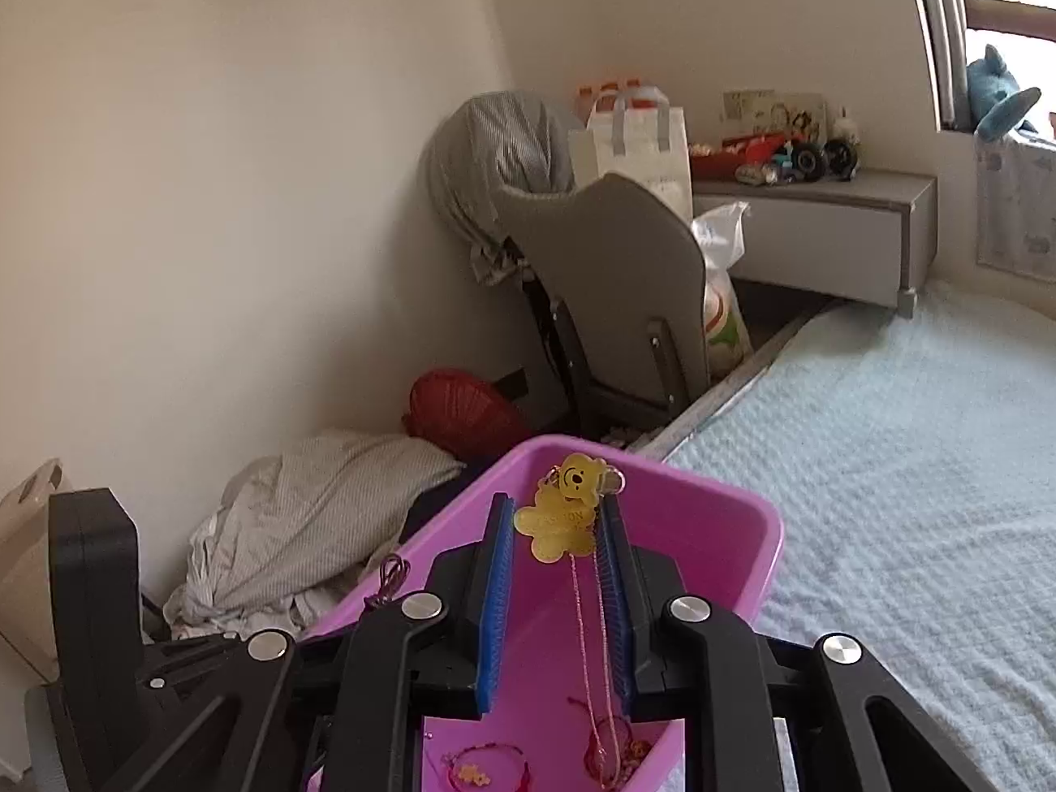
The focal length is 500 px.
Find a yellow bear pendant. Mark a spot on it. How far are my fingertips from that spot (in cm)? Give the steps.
Where the fingertips would meet: pixel (557, 536), depth: about 12.9 cm
Yellow bear pendant: pixel (561, 523), depth: about 11.9 cm
Forward = object depth - fingertip depth = 11.9 - 12.9 = -1.0 cm
Right of the fingertips: about 0.1 cm
Down from the fingertips: about -0.6 cm
Distance = sqrt(forward^2 + right^2 + down^2) = sqrt((-1.0)^2 + 0.1^2 + (-0.6)^2) = 1.2 cm
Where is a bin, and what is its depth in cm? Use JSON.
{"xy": [721, 527], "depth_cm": 38.0}
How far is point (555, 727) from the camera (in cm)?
39.3
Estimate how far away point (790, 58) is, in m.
0.965
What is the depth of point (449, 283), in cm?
129.7
